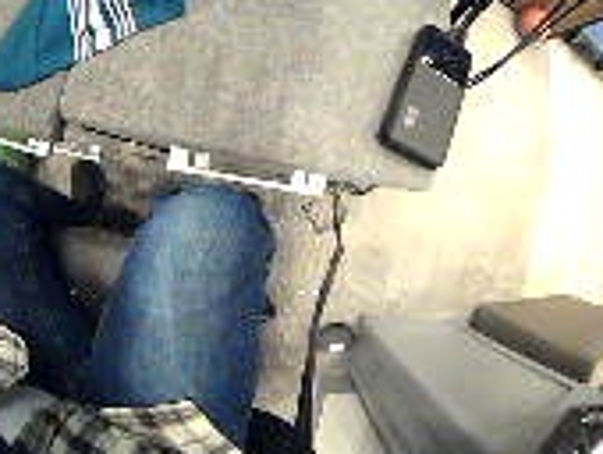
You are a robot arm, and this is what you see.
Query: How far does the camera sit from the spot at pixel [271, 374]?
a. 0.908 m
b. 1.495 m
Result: a
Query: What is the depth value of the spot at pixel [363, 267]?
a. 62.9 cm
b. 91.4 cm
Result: b
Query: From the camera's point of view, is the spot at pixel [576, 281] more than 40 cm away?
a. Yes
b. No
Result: a
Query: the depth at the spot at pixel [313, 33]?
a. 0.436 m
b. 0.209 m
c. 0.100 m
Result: b
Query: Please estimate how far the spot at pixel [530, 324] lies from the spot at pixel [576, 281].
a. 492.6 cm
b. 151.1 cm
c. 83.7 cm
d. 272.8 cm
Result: c
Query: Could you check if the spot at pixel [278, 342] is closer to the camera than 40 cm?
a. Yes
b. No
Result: b
